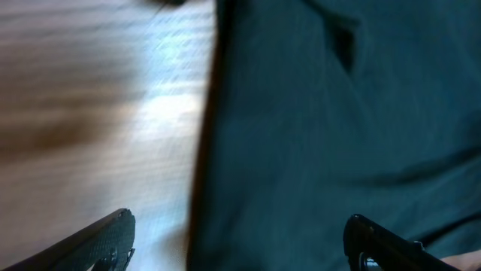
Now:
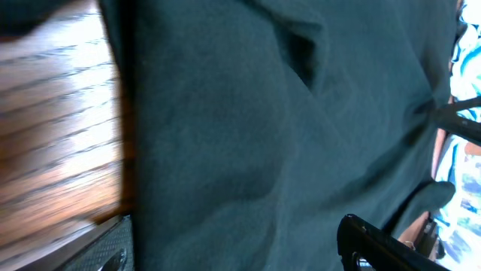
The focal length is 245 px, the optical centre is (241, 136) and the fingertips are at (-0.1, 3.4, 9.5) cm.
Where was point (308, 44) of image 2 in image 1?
[349, 35]
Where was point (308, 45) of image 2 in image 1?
[349, 36]
